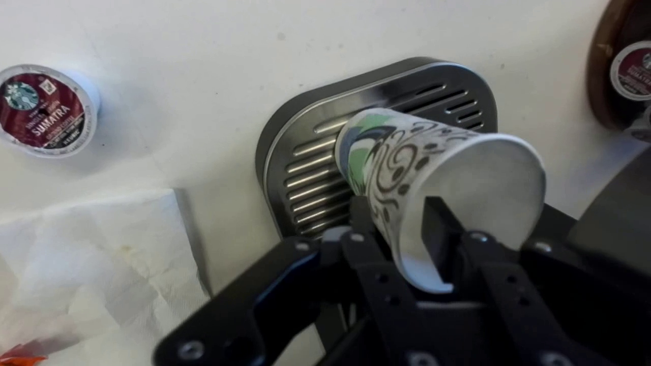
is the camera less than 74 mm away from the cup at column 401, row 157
No.
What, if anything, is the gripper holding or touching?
The gripper is holding a patterned paper cup.
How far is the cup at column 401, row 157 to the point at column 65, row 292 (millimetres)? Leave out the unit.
270
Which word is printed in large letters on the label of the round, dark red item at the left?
Sumatra
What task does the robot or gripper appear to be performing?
Handling a cup at a drip tray
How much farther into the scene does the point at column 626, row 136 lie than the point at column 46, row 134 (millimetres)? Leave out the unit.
230
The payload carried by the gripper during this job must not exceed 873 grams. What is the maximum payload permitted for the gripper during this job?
873 grams
